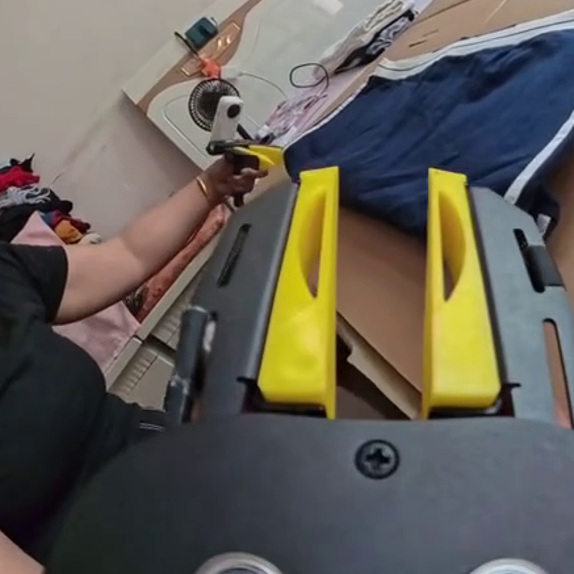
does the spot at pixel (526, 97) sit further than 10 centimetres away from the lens yes
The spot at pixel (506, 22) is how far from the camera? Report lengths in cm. Estimated at 43.6 centimetres.
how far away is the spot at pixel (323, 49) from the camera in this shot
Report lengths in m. It's roughly 1.501 metres from the lens.
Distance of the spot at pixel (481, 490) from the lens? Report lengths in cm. I'd estimate 4.6 centimetres.
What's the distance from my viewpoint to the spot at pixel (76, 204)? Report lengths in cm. 170.5 centimetres, roughly.
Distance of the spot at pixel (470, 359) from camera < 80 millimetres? yes
